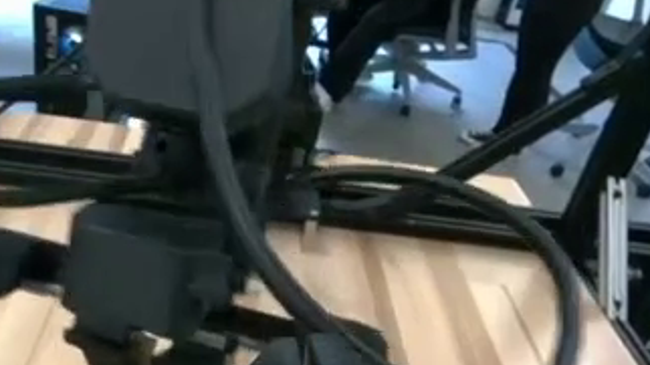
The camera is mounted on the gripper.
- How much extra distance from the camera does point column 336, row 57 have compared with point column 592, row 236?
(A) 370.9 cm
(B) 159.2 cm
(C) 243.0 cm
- C
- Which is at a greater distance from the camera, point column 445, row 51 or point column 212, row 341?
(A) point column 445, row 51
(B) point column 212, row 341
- A
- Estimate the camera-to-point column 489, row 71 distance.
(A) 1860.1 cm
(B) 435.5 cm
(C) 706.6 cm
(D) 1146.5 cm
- B
